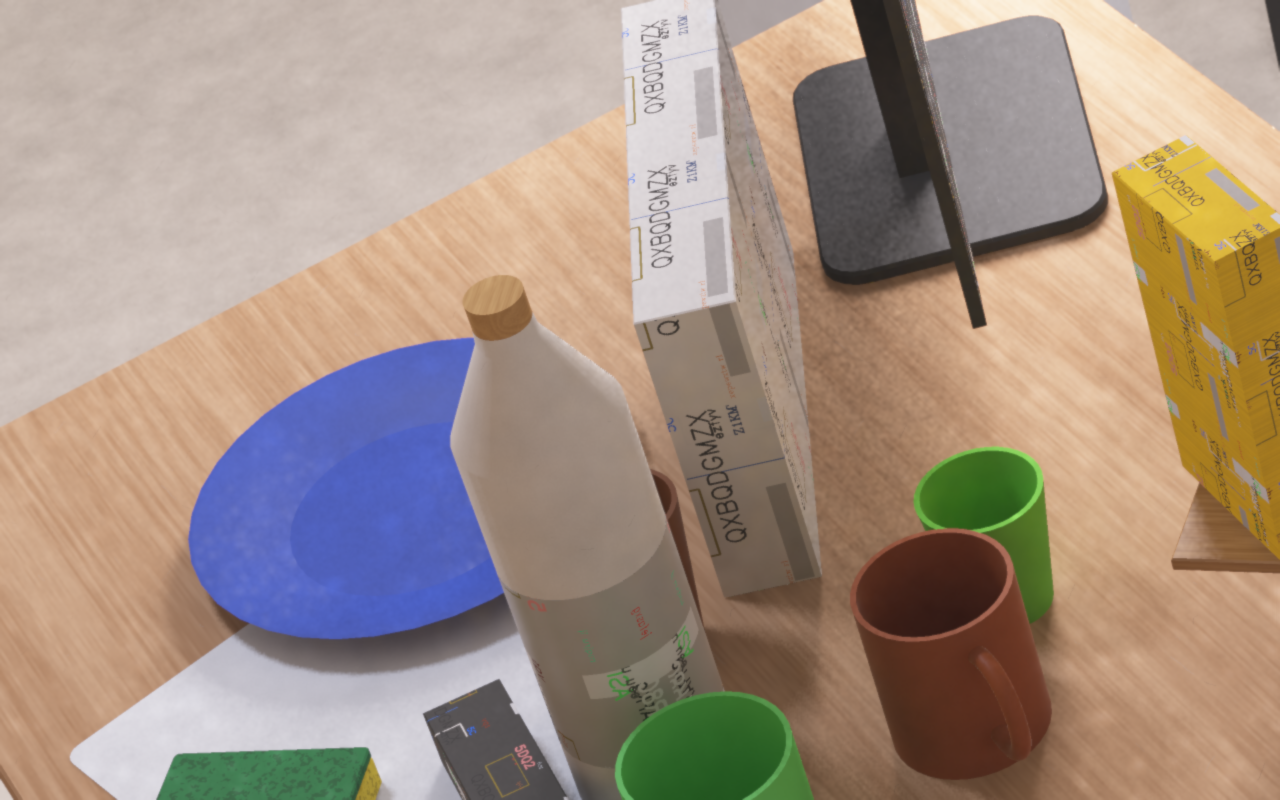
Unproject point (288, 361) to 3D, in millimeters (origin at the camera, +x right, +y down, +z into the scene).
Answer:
(-209, -23, 2664)

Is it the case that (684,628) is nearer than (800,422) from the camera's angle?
Yes

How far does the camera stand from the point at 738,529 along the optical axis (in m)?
2.36

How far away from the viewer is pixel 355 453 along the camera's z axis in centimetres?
256.8

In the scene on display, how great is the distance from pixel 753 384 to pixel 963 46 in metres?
0.48

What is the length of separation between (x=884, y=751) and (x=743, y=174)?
13.96 inches

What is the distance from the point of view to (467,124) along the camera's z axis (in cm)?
432.8

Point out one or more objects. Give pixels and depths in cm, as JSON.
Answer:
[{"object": "mug", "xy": [951, 653], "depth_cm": 218.1}, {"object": "cup", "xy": [995, 511], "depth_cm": 232.5}]

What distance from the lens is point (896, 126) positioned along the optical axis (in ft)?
8.55

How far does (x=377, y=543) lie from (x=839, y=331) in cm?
29.0

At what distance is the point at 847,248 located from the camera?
2589mm

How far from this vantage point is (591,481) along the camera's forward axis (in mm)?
2138

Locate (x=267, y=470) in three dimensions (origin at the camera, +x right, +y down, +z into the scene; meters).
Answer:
(-0.213, 0.040, 2.561)

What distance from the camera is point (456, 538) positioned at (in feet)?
8.14

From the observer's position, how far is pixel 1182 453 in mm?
2224

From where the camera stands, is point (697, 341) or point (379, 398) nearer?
point (697, 341)

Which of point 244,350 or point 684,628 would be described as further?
point 244,350

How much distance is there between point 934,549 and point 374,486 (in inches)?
16.55
